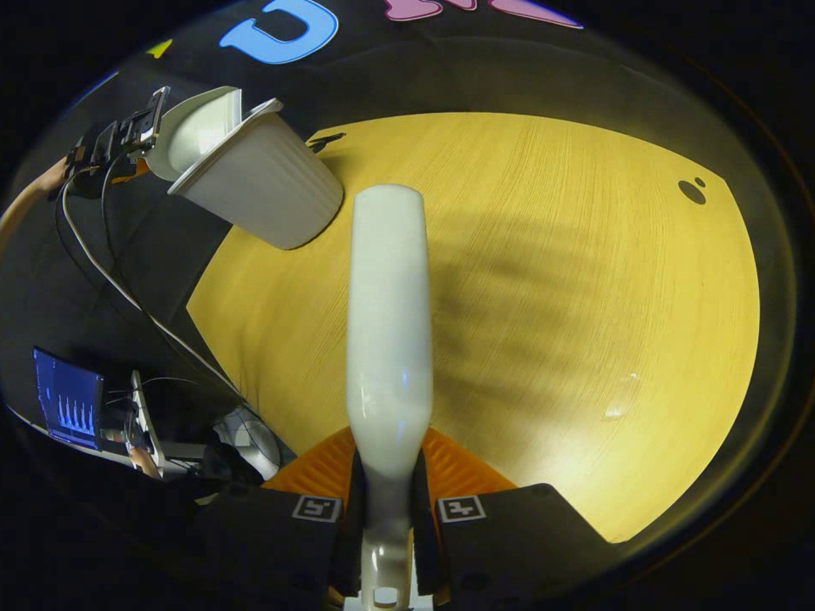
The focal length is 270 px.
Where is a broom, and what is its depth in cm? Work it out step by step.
Location: (387, 322)
Edge pixels: (345, 397), (431, 397)
Size in pixels = 431 - 345 = 86 px
Actual size ≈ 3.1 cm
Depth = focal length * actual size / size in pixels = 270 * 3.1 / 86 = 9.7 cm
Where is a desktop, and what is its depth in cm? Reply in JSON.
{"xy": [604, 280], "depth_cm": 19.3}
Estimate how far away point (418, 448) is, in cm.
9.4
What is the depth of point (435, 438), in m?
0.113
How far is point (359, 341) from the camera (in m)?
0.096
